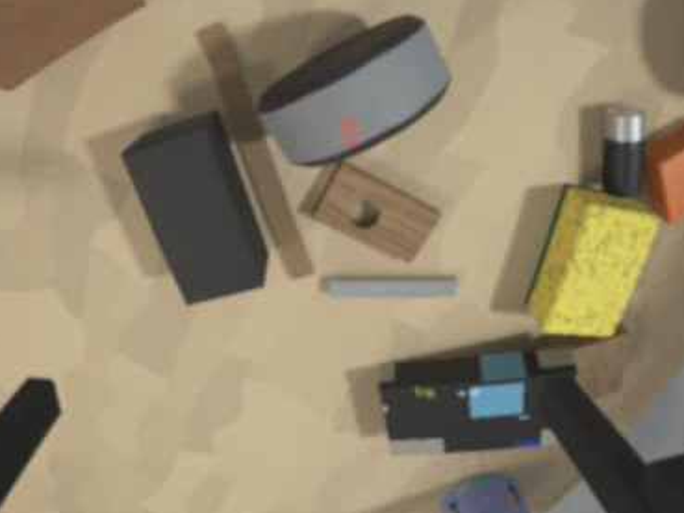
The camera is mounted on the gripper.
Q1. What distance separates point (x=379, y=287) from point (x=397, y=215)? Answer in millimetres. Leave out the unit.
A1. 50

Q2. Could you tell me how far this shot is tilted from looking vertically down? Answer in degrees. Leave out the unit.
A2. 28

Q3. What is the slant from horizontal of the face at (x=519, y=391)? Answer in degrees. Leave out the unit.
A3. 12

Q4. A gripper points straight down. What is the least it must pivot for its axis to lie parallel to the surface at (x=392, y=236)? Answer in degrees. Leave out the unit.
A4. 90

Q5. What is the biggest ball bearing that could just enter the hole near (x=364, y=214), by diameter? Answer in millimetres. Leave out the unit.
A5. 17

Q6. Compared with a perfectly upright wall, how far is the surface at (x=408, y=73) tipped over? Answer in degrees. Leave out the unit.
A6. 58

